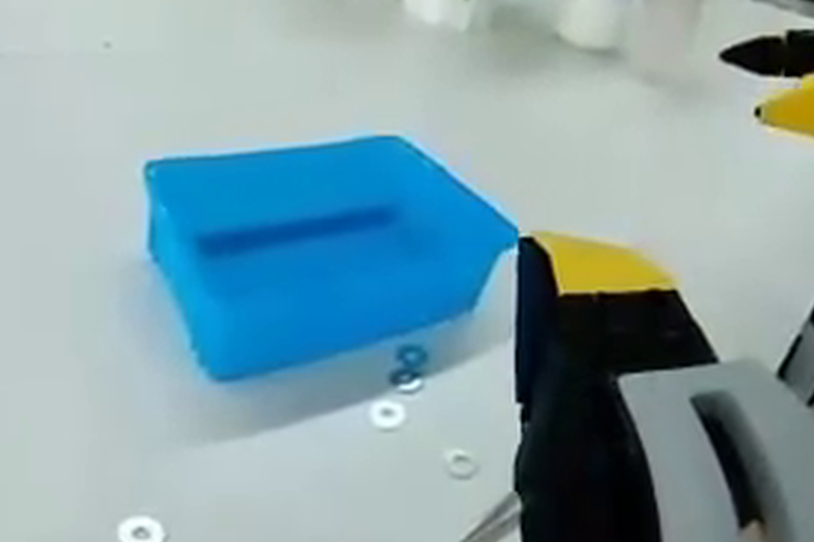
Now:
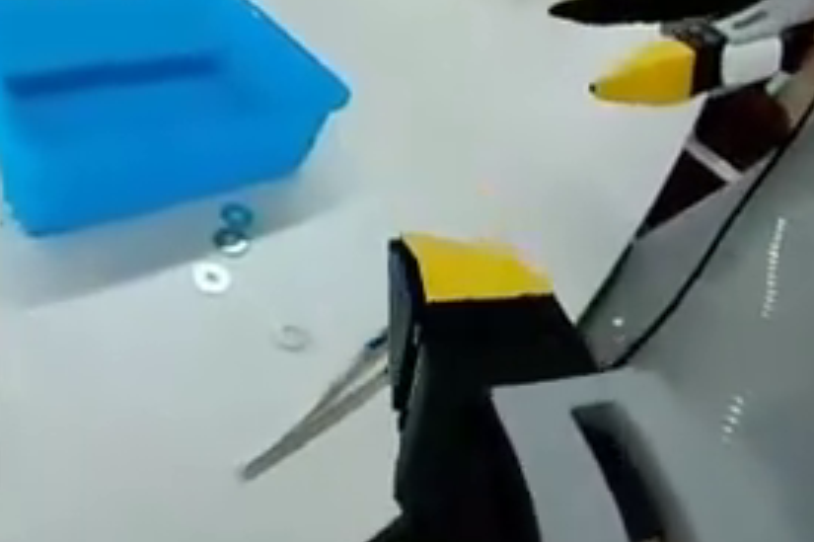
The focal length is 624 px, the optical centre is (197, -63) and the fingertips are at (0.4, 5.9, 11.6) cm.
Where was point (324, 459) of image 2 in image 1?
out of view
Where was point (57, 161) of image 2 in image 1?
[244, 314]
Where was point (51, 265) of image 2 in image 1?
[238, 407]
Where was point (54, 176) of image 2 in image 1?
[241, 327]
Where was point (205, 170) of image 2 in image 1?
[380, 314]
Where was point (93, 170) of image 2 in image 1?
[275, 318]
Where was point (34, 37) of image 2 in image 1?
[218, 199]
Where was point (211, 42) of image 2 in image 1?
[386, 195]
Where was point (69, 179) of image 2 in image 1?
[254, 327]
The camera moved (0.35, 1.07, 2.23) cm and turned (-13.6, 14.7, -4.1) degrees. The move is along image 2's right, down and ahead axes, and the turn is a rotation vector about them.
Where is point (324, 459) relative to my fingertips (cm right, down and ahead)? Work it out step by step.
In image 1: out of view, so can't triangulate
Depth by eye ≈ 16.2 cm
Right of the camera ≈ 4.5 cm
Down from the camera ≈ 18.7 cm
Offset = (right, down, depth) − fingertips = (4.5, 18.7, 16.2) − (0.4, 5.9, 11.6) = (4.1, 12.8, 4.6) cm
Would closing now pinch that exact spot? no
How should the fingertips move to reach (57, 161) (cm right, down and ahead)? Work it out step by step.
In image 1: (244, 314)
Lens distortion: too large to triangulate
Depth by eye ≈ 21.7 cm
Right of the camera ≈ -5.2 cm
Down from the camera ≈ 8.3 cm
Offset = (right, down, depth) − fingertips = (-5.2, 8.3, 21.7) − (0.4, 5.9, 11.6) = (-5.6, 2.4, 10.1) cm
Would closing now pinch that exact spot? no
